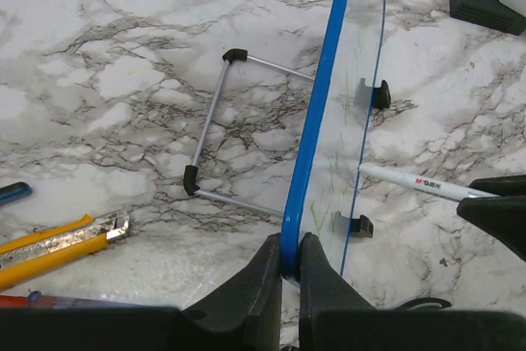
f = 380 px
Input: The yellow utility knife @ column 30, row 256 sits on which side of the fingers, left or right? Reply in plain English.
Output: To line up with the yellow utility knife @ column 30, row 256, the gripper must shift left.
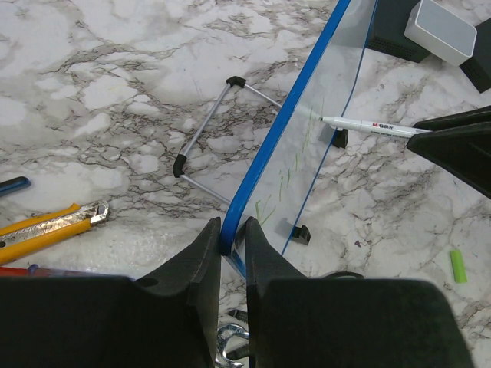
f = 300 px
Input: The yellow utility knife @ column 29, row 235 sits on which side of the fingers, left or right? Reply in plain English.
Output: To line up with the yellow utility knife @ column 29, row 235, the gripper must shift left.
